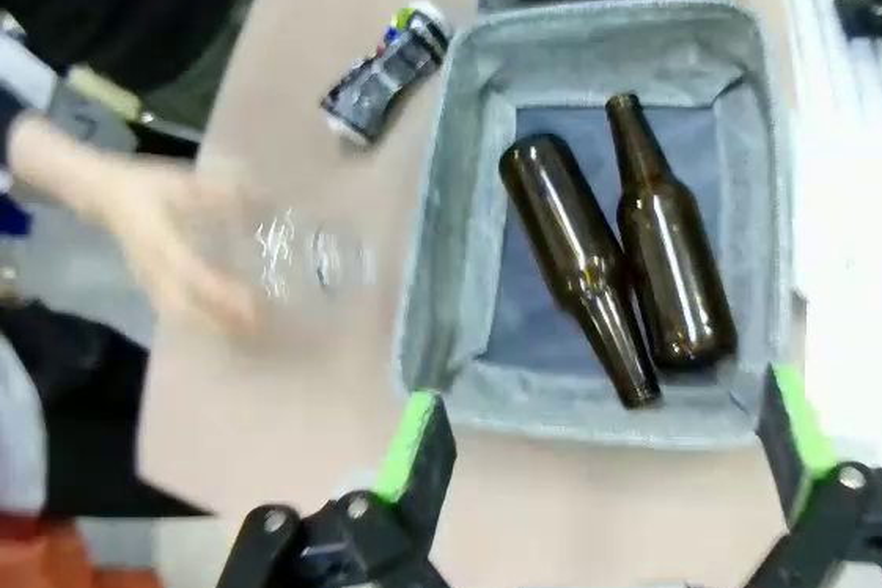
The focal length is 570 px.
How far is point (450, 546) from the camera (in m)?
0.37
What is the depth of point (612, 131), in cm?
39.4
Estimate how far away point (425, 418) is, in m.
0.13
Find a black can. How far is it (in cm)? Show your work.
Position in the image: (382, 84)
Endpoints: (338, 131), (441, 16)
Apparent size = sqrt((441 - 338)^2 + (131 - 16)^2) = 154 px
Real size: about 13.1 cm
Depth = focal length * real size / apparent size = 570 * 13.1 / 154 = 48.5 cm
